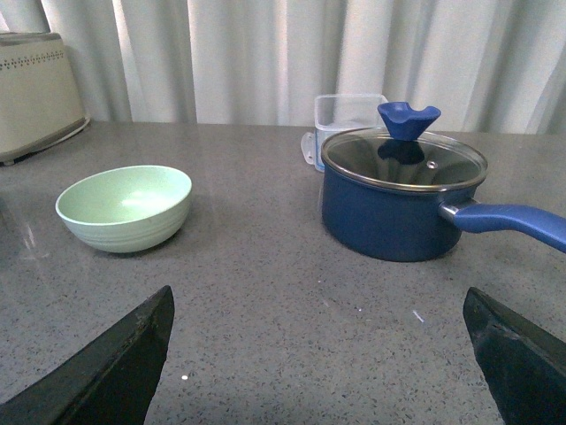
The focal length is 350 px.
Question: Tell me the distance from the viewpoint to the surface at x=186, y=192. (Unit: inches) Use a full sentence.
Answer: Along the camera's viewing axis, the surface at x=186, y=192 is 14.6 inches out.

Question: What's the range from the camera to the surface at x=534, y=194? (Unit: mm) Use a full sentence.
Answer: The surface at x=534, y=194 has a depth from the camera of 500 millimeters.

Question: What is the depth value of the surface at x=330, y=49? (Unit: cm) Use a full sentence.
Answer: Along the camera's viewing axis, the surface at x=330, y=49 is 70.6 centimeters out.

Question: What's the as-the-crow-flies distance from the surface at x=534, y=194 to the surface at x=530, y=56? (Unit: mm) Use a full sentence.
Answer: Taking depth into account, the surface at x=534, y=194 and the surface at x=530, y=56 are 357 millimeters apart.

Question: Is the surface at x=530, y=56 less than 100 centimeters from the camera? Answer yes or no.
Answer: yes

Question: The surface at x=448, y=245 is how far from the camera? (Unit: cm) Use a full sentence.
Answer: The camera sees the surface at x=448, y=245 at a depth of 36.4 centimeters.

